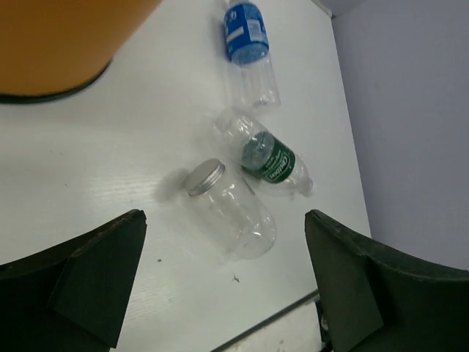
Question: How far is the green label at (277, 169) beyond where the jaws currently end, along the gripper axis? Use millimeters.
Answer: Approx. 195 mm

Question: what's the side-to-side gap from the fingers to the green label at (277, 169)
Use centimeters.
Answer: 6.6 cm to the right

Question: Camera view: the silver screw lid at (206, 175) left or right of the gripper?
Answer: Left

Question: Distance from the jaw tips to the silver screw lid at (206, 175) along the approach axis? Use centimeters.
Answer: Approx. 12.5 cm

